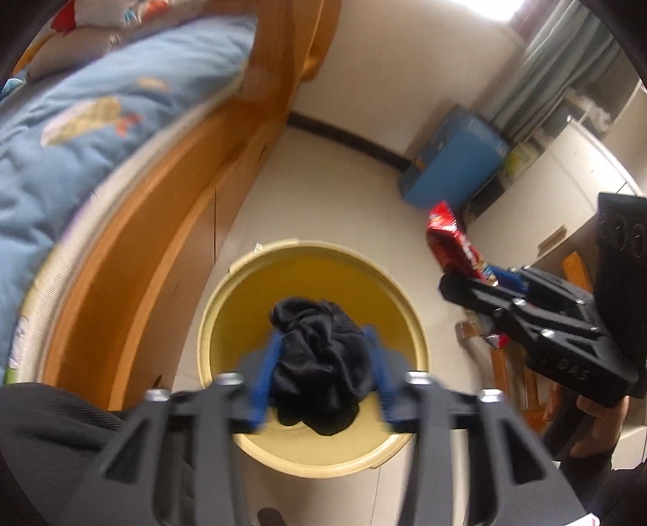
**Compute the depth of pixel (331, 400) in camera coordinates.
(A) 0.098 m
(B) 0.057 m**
A

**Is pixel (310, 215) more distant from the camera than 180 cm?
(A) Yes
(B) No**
B

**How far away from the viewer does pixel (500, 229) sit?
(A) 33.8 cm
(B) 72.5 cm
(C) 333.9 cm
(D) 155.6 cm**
B

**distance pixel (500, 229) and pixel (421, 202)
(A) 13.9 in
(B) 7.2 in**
A

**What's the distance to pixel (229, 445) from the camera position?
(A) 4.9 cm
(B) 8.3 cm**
A

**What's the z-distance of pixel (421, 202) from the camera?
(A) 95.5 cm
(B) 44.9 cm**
A

